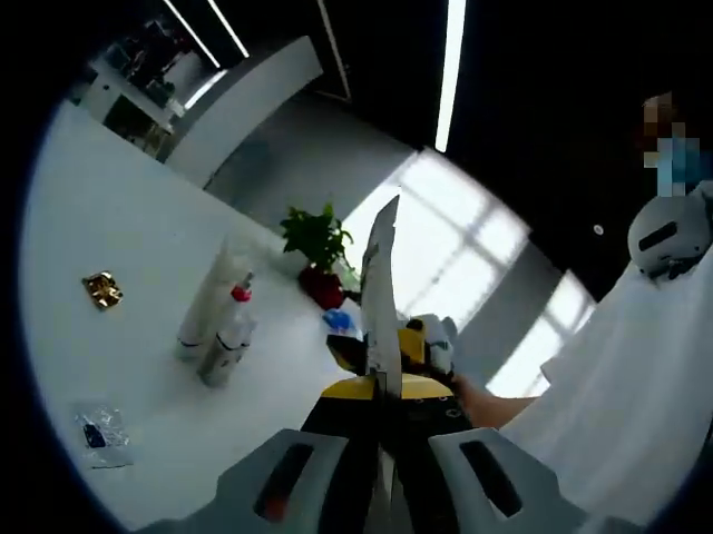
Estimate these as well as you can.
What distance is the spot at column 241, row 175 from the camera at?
about 2.65 metres
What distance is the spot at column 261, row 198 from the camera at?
about 2.63 metres
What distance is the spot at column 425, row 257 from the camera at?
about 2.47 metres
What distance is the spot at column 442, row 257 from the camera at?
about 2.46 metres
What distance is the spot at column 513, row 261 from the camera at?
about 2.39 metres
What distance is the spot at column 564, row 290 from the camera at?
about 2.29 metres
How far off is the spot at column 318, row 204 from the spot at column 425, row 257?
about 1.36 metres
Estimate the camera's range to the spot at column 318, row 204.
about 2.60 metres
